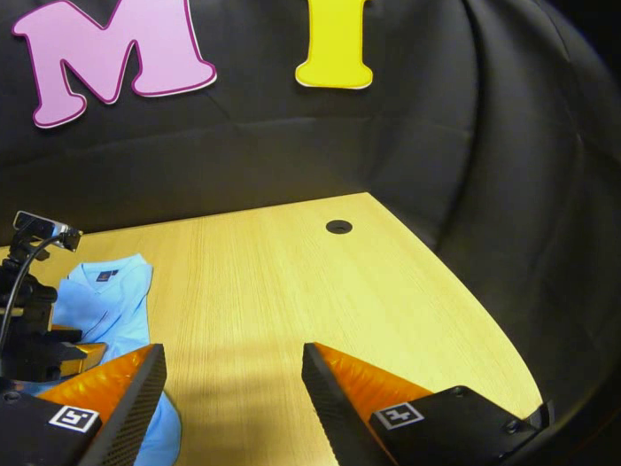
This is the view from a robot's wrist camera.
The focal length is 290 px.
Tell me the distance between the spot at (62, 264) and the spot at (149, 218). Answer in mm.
244
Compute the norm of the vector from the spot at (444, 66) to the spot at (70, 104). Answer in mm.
792
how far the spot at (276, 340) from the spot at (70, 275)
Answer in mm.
439
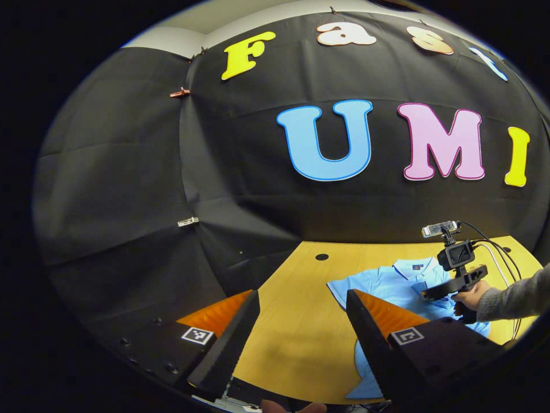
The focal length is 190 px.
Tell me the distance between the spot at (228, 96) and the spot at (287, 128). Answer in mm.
344
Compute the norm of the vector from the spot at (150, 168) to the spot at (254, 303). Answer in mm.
686
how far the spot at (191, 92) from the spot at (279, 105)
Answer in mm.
536
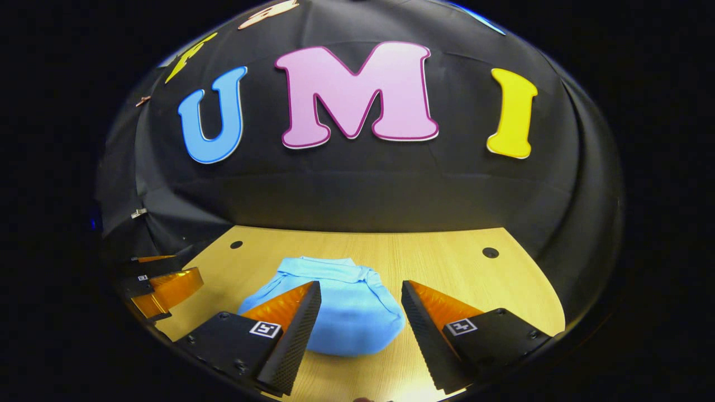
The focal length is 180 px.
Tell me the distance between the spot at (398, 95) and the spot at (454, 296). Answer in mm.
496
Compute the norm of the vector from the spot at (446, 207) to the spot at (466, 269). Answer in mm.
207
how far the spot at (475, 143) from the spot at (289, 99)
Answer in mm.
458
